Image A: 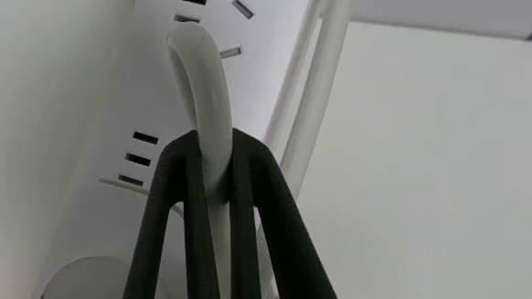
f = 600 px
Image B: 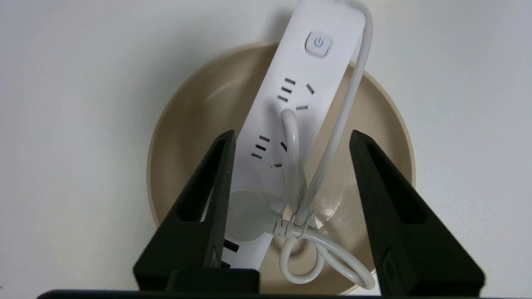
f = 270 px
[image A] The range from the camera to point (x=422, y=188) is 374 mm.
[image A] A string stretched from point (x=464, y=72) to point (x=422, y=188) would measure 83 mm.
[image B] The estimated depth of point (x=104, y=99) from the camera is 263 mm.
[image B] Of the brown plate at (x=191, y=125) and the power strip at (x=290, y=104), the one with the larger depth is the brown plate.
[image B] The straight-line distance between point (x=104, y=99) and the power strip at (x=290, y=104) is 195 mm.
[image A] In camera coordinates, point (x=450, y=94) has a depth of 398 mm.
